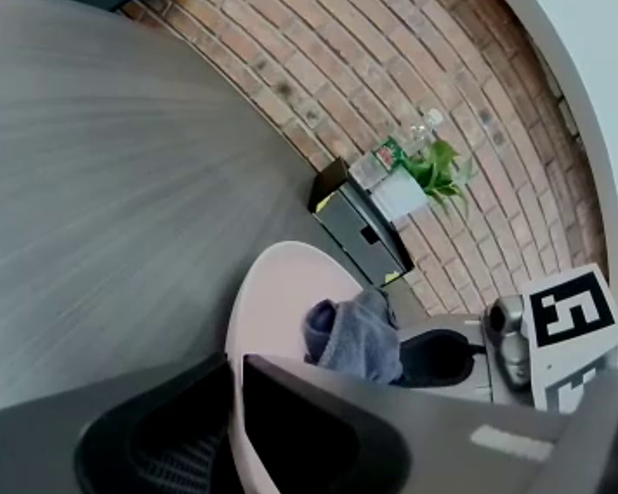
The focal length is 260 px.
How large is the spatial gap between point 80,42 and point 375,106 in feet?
2.094

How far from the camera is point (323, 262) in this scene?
243mm

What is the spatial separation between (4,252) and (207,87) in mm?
485

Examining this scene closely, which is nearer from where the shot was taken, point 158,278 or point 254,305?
point 158,278

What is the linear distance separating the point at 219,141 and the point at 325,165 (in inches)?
17.08

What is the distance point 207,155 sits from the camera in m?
0.262

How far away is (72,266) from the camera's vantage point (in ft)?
0.289

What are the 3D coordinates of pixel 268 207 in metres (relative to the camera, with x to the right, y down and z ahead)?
(-0.048, -0.049, 0.313)

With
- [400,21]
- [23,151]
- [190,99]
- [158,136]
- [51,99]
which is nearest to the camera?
[23,151]

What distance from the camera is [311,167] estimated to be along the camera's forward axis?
27.62 inches

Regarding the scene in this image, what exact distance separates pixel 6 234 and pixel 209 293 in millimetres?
119

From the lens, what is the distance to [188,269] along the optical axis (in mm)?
153

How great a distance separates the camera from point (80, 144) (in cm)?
12.2

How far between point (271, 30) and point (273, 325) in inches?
28.03

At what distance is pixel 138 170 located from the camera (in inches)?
6.23

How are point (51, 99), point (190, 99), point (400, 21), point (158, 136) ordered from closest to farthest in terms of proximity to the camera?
1. point (51, 99)
2. point (158, 136)
3. point (190, 99)
4. point (400, 21)

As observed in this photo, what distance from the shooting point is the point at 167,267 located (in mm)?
139

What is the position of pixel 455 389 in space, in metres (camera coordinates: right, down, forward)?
(0.114, 0.104, 0.184)

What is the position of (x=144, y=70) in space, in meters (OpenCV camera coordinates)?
(-0.208, -0.244, 0.260)

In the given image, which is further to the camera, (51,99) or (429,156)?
(429,156)

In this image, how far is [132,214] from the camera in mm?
136

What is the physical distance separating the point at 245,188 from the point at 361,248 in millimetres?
248

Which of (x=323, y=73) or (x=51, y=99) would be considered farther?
(x=323, y=73)
